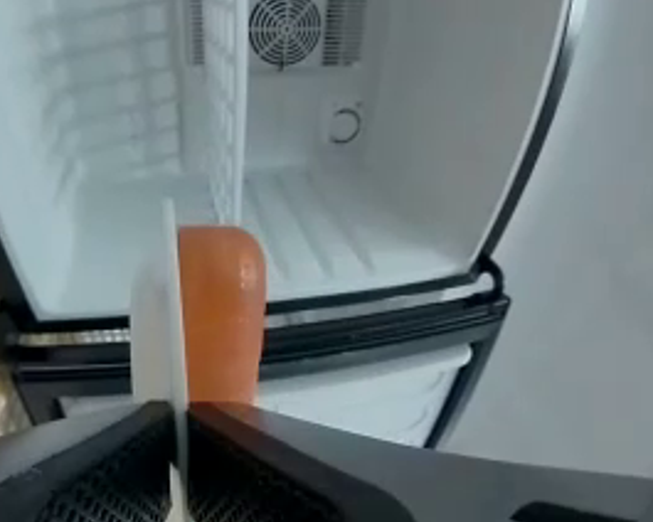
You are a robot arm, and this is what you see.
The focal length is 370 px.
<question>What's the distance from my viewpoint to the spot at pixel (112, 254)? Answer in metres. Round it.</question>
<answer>0.30 meters</answer>
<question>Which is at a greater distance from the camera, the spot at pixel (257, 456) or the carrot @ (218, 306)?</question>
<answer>the carrot @ (218, 306)</answer>
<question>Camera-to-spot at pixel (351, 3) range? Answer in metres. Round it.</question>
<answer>0.37 meters</answer>
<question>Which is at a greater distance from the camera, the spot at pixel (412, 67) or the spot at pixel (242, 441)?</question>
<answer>the spot at pixel (412, 67)</answer>
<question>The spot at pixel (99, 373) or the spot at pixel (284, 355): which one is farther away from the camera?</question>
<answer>the spot at pixel (284, 355)</answer>
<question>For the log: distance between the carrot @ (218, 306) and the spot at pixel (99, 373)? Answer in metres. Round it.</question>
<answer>0.18 meters</answer>
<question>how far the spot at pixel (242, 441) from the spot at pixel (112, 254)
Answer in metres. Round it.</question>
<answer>0.28 meters</answer>
